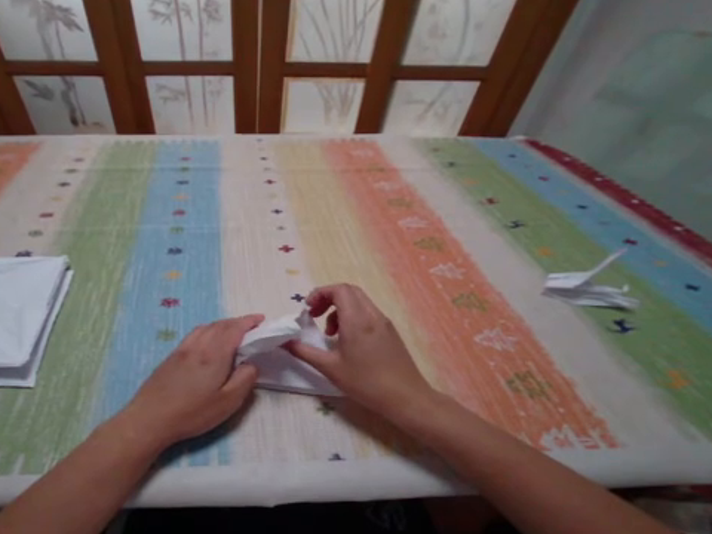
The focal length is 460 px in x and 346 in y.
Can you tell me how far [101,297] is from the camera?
47.7cm

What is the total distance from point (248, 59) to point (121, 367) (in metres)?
2.175

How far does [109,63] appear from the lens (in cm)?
188.0

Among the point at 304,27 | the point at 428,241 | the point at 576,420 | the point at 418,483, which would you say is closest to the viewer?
the point at 418,483

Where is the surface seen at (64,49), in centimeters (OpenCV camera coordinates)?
(-122.5, -122.5, 180.9)

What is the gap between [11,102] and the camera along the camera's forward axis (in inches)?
78.15

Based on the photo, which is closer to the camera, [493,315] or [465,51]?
[493,315]

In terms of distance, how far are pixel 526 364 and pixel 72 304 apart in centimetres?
48.8

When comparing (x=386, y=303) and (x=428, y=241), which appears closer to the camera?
(x=386, y=303)

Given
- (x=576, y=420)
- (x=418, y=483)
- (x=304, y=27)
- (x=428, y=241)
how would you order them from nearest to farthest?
1. (x=418, y=483)
2. (x=576, y=420)
3. (x=428, y=241)
4. (x=304, y=27)

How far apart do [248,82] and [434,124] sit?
934 millimetres

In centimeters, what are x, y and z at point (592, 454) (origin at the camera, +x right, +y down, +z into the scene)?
(19.0, 20.8, 42.4)

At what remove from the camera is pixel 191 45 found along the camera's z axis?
197.0cm

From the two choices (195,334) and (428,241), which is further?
(428,241)

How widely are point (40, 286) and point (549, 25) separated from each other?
2.495 m

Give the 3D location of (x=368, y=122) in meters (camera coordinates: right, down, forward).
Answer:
(0.040, -0.944, 2.433)

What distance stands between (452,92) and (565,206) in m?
1.839

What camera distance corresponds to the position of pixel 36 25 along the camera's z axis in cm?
171.6

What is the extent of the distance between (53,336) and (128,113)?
2.116 metres

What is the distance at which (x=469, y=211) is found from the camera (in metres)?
0.776

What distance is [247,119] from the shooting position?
232.7cm

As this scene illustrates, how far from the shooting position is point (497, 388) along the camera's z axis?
46.8cm

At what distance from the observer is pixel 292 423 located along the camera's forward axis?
386 millimetres
